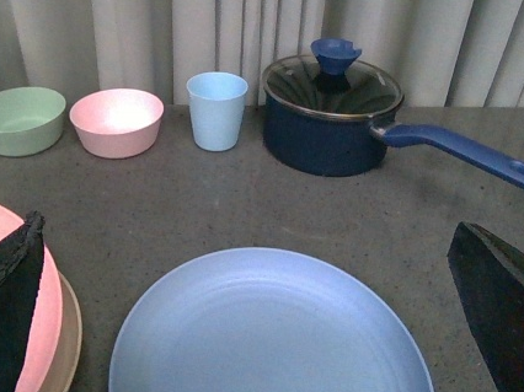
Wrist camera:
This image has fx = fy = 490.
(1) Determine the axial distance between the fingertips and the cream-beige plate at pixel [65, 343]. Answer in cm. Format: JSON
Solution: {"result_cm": 14.9}
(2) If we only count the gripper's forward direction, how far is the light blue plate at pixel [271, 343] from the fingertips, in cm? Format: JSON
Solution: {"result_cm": 16.8}
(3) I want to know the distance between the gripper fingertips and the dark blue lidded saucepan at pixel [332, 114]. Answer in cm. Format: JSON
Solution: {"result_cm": 44.9}
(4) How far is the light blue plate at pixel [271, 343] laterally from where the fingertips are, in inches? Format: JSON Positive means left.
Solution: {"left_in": -1.7}
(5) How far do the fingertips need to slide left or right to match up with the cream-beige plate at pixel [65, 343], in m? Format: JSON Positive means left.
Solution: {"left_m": 0.108}
